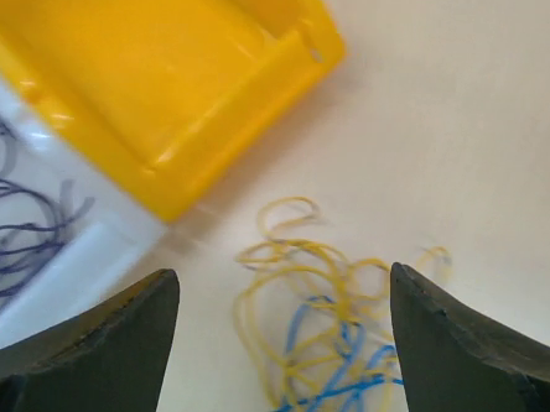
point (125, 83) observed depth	27.3 centimeters
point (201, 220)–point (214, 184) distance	2.0 centimeters
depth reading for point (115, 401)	9.9 centimeters
